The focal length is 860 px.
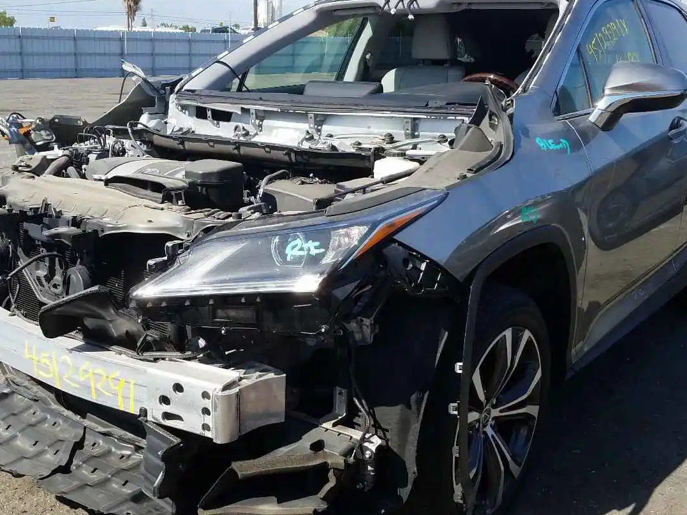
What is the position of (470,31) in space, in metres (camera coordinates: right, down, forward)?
(0.70, -1.25, 4.81)

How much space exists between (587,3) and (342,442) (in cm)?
234

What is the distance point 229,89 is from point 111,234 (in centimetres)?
197

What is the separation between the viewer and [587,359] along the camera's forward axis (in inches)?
143

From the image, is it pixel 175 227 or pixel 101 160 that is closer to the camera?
pixel 175 227

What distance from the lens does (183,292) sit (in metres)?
2.47

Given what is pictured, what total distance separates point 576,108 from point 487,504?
159cm

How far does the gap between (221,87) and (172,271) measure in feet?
7.84

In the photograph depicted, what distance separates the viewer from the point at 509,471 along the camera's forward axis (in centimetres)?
315

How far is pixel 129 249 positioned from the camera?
3.04 metres

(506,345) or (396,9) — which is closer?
(506,345)

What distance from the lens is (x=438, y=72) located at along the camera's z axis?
15.0 ft

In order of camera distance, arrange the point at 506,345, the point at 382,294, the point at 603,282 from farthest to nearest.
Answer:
1. the point at 603,282
2. the point at 506,345
3. the point at 382,294

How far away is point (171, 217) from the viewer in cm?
289

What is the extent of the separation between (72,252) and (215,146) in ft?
2.96

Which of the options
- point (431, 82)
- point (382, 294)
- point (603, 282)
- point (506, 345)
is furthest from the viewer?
point (431, 82)

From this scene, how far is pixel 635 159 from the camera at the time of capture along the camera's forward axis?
372 centimetres

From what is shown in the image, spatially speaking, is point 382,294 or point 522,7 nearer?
point 382,294

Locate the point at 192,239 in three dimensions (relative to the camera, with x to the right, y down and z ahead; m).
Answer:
(-0.48, -0.06, 2.71)

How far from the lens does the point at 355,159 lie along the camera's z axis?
11.1 feet

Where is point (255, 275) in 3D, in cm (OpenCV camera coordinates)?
(-25, 5, 241)

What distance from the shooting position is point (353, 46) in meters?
5.21

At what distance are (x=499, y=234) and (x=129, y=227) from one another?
1.23m
